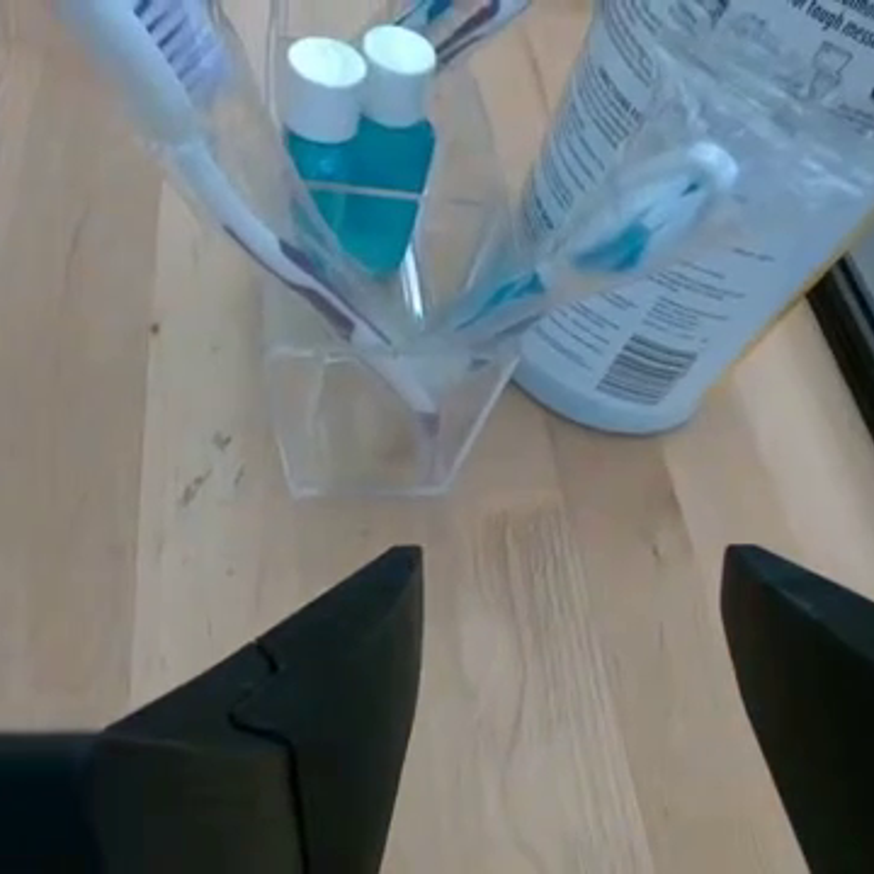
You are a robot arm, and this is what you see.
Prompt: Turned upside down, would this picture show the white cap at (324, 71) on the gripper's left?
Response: No

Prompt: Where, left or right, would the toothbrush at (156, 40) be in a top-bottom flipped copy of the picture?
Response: Left

